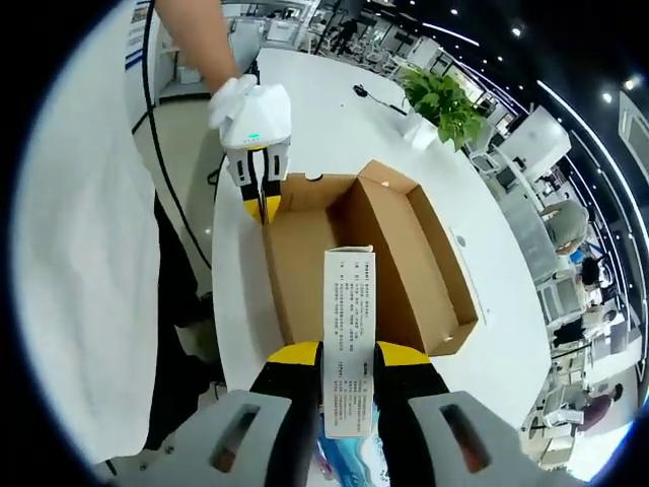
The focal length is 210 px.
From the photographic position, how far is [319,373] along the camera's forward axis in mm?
89

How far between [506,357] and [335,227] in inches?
23.92

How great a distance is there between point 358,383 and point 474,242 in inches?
25.18

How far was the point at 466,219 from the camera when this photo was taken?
63.3cm

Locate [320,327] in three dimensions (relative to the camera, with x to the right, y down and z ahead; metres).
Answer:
(-0.029, 0.113, 0.294)

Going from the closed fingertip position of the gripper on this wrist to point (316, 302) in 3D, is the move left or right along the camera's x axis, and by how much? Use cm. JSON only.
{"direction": "left", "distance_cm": 4.7}

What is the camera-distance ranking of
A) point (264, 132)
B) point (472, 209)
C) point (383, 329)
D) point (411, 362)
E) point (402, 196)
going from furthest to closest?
point (472, 209) > point (402, 196) > point (383, 329) > point (264, 132) > point (411, 362)

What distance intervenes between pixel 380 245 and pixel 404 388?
24.6cm

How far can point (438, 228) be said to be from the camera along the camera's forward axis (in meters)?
0.385

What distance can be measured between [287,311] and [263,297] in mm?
41

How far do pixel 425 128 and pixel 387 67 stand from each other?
517.4cm

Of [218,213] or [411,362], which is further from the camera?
[218,213]

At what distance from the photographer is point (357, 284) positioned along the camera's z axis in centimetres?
11.1

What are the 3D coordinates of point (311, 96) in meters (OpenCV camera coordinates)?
(-0.108, -0.563, 0.645)

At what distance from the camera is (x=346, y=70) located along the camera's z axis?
3.548ft

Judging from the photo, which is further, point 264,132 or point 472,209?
point 472,209

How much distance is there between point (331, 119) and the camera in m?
0.599

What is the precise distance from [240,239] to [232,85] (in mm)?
235

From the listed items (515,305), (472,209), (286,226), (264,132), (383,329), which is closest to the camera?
(264,132)

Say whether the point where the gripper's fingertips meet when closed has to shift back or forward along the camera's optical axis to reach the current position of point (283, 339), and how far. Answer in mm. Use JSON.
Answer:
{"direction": "forward", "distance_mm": 142}

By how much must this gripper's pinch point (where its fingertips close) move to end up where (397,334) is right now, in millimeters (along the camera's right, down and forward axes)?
(67, 64, 148)

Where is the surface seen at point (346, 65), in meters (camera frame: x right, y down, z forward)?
(0.041, -1.412, 1.202)

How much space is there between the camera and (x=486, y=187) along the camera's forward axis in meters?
0.938

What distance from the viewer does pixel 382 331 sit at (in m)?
0.301

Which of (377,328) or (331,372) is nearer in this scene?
(331,372)

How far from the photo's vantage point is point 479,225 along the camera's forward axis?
25.91 inches

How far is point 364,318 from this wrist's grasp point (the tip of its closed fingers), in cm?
2.8
